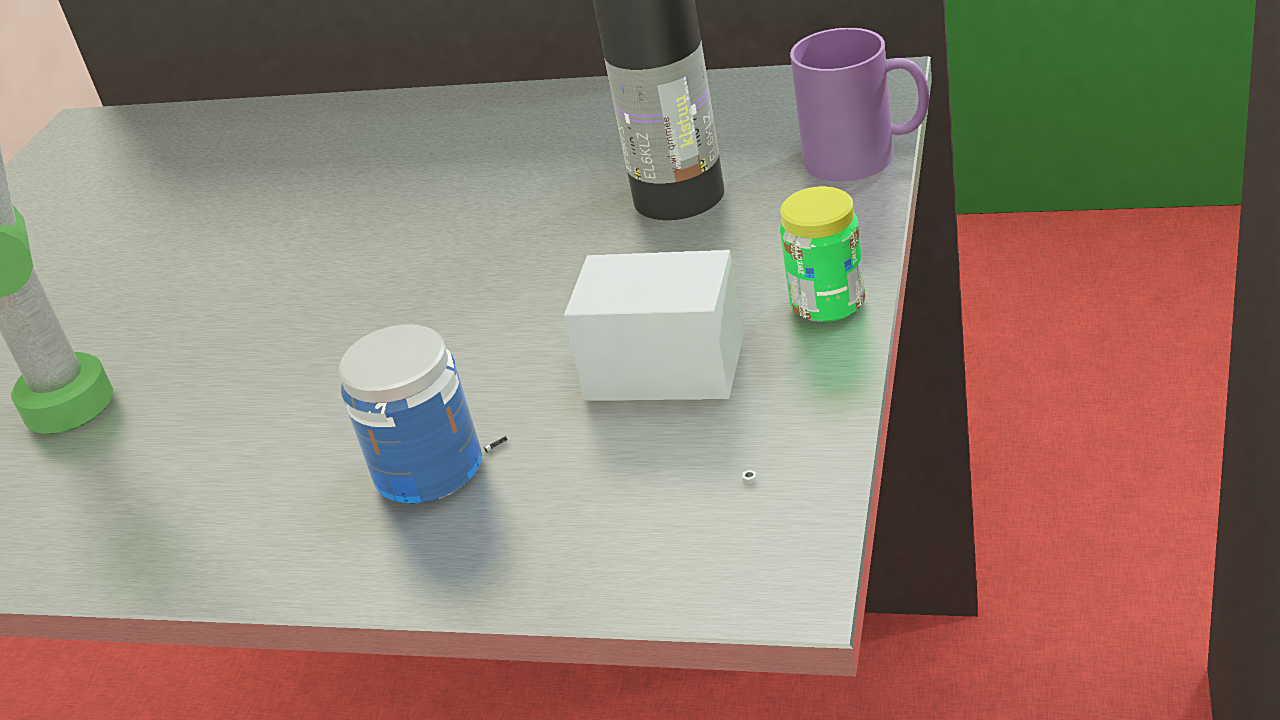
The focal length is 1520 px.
Input: Is the box's width under 0.2 m?
(a) No
(b) Yes
Output: b
Input: would the jar at 409,413 be more than 0.03 m across
(a) No
(b) Yes
Output: b
Input: Estimate the distance that separates the box at 655,326 and the mug at 848,103.
(a) 0.17 m
(b) 0.08 m
(c) 0.35 m
(d) 0.71 m
Output: c
